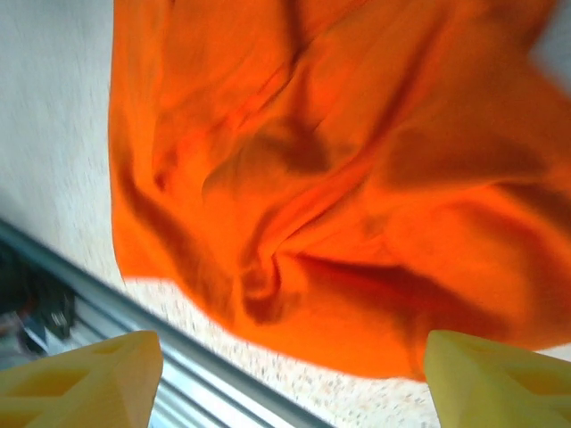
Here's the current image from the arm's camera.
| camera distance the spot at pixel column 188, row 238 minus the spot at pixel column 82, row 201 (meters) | -0.102 |
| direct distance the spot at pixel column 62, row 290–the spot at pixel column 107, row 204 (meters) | 0.139 |
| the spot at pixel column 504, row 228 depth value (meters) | 0.163 |
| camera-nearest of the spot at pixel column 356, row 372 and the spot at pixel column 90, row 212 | spot at pixel column 356, row 372 |
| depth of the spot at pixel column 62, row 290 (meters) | 0.397 |
